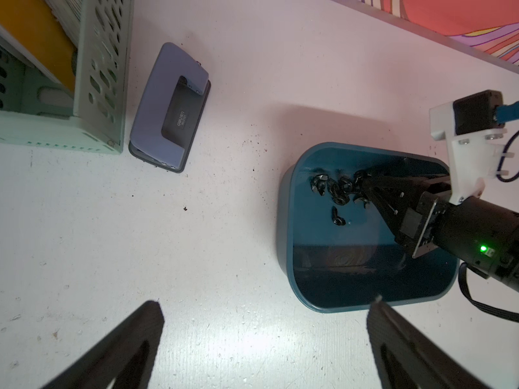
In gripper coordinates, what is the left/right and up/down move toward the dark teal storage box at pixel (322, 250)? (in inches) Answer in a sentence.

The sideways and vertical offset from the gripper's axis to the dark teal storage box at pixel (322, 250) is 3.1 in to the right and 4.4 in down.

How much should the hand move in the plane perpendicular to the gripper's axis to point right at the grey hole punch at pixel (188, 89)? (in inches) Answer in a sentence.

To point right at the grey hole punch at pixel (188, 89), I need to shift 3.2 in to the left and 2.9 in up.

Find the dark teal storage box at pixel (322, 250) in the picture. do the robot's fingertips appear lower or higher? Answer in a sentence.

The robot's fingertips are lower in the picture.

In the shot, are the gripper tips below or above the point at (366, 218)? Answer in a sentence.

In the shot, the gripper tips are below the point at (366, 218).

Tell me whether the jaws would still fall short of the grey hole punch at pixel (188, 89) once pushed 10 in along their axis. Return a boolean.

false

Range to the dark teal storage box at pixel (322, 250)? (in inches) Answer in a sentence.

Seen from the camera, the dark teal storage box at pixel (322, 250) lies at a depth of 11.5 in.

